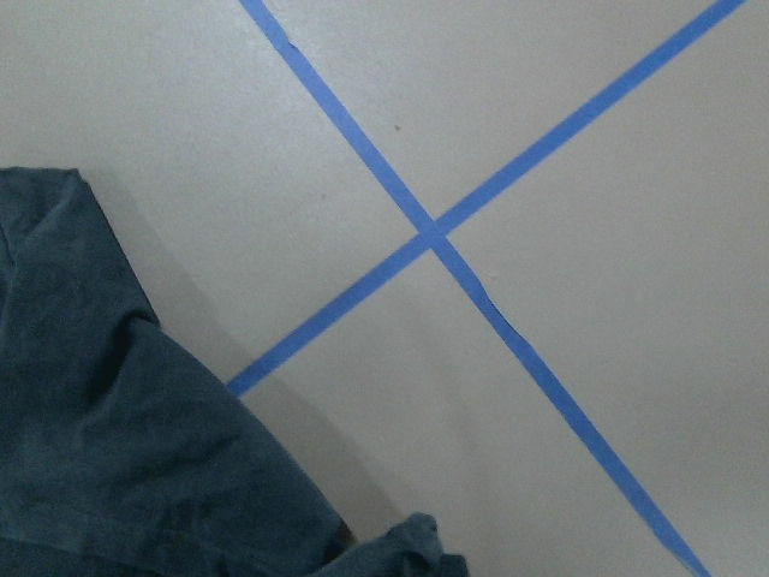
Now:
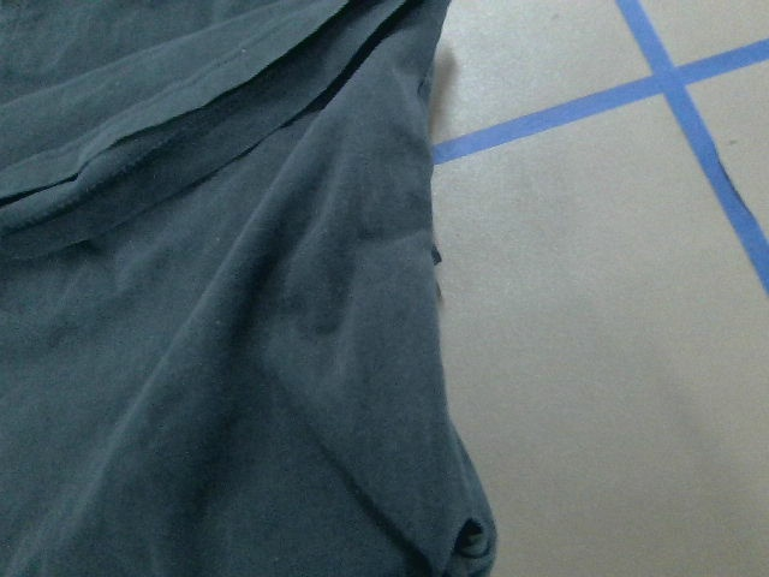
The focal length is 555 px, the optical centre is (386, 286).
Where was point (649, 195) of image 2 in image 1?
[445, 345]
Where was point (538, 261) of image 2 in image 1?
[380, 430]
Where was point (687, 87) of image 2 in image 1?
[448, 236]
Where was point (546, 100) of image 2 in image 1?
[340, 283]
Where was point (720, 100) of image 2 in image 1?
[475, 242]
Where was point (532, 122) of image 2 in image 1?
[336, 307]
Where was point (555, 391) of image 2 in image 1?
hidden
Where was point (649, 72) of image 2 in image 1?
[415, 231]
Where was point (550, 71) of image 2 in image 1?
[335, 254]
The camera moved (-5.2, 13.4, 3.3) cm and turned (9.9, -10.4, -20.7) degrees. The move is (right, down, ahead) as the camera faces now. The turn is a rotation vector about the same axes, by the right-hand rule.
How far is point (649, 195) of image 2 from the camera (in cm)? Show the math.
Match in image 1: (445, 345)
Lens distortion: small
With the camera's turn undone = (445, 345) rotated by (-9.9, 10.4, 20.7) degrees = (507, 484)
Shift in y = 484 - 195 = 289 px
Pixels from centre = 484 - 286 = 198 px
Depth = (focal length * move down - pixels from centre * move ahead) / shift = (555 * 13.4 - 198 * 3.3) / 289 = (7437 - 653.4) / 289 = 6783.6 / 289 = 23.5 cm
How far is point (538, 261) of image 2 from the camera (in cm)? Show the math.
Match in image 1: (380, 430)
Lens distortion: small
With the camera's turn undone = (380, 430) rotated by (-9.9, 10.4, 20.7) degrees = (410, 544)
Shift in y = 544 - 261 = 283 px
Pixels from centre = 544 - 286 = 258 px
Depth = (focal length * move down - pixels from centre * move ahead) / shift = (555 * 13.4 - 258 * 3.3) / 283 = (7437 - 851.4) / 283 = 6585.6 / 283 = 23.3 cm
